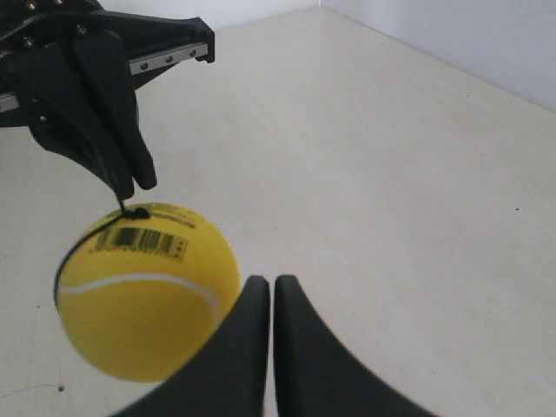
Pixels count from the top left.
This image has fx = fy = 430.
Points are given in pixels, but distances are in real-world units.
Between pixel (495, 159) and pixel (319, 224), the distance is 0.182 m.
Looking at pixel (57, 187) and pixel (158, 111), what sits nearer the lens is pixel (57, 187).
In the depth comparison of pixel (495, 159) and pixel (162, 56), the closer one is pixel (162, 56).
